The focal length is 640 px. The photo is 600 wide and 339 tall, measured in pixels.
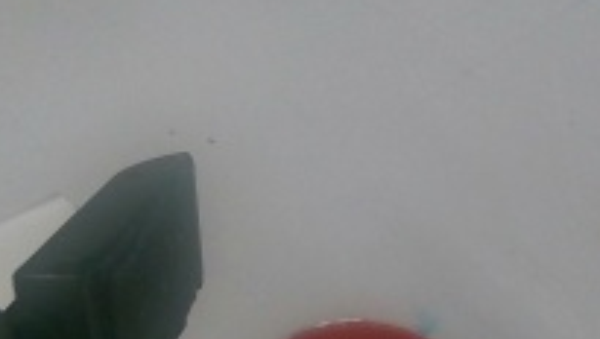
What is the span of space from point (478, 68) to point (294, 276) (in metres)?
0.14

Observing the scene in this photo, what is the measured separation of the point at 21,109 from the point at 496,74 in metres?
0.21

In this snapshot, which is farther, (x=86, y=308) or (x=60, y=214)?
(x=60, y=214)

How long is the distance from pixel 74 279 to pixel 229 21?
0.833ft

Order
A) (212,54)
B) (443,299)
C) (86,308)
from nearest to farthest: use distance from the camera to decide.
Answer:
(86,308) < (443,299) < (212,54)

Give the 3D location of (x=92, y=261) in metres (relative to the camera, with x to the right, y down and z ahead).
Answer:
(-0.022, 0.010, 0.070)

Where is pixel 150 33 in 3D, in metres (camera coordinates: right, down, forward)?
(-0.067, -0.062, 0.299)

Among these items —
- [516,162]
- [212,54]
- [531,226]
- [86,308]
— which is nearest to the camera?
[86,308]

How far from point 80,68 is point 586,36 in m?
0.25

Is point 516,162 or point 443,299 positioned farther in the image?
point 516,162

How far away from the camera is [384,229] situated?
23.3 cm

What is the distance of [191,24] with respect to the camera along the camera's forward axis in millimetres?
305

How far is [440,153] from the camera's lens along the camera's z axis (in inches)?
10.20

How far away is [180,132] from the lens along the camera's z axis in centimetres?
25.9

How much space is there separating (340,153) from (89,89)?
0.354 feet

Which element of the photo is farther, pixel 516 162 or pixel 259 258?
pixel 516 162

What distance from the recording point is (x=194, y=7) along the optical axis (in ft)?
1.03

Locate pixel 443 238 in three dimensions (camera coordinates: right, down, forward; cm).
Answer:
(5.3, 2.5, 23.1)

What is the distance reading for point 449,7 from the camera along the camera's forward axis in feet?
1.08

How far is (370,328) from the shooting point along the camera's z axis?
0.19m

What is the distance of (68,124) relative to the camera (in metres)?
0.26

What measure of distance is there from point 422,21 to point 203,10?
0.11 meters

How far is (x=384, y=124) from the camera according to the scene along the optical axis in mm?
268
